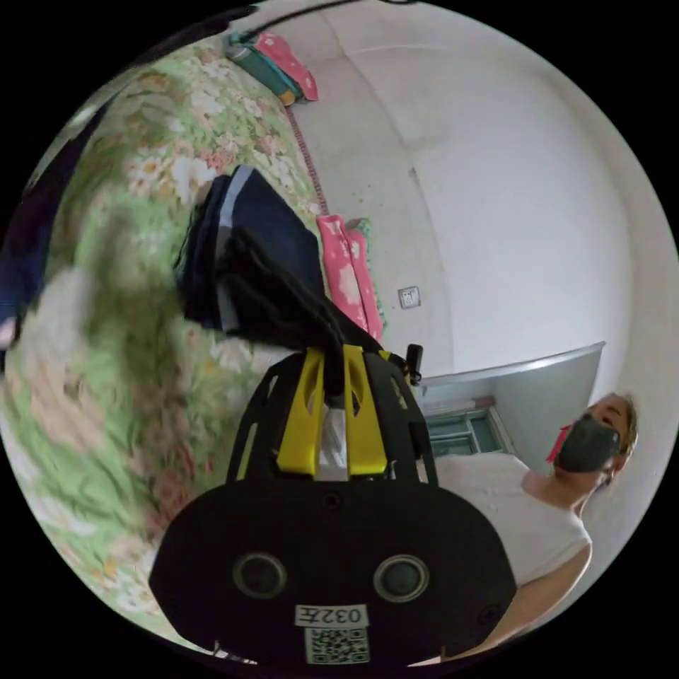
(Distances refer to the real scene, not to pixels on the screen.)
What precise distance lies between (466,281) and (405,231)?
357mm

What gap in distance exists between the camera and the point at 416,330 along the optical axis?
3.073ft

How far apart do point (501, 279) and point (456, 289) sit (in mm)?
238

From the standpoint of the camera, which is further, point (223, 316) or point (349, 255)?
point (349, 255)

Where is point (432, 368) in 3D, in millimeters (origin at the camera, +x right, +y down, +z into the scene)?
(477, 112, 980)

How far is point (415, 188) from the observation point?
26.55 inches

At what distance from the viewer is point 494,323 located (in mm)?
806

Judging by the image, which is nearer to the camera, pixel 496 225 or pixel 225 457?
pixel 225 457

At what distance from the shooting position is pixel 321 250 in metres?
0.672

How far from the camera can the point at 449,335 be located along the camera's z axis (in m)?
0.897

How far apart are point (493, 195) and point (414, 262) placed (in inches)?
20.44

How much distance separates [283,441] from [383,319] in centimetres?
93.3

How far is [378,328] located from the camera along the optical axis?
91.3 cm

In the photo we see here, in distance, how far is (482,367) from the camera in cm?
89.8

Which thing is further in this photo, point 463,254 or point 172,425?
point 463,254

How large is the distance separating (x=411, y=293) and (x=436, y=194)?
475 millimetres

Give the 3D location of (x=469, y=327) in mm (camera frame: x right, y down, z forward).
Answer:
(627, -92, 853)

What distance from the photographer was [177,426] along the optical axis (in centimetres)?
16.4

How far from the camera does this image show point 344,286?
2.400 ft

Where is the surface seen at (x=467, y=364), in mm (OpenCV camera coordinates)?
(660, 93, 918)

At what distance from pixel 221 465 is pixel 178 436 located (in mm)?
72
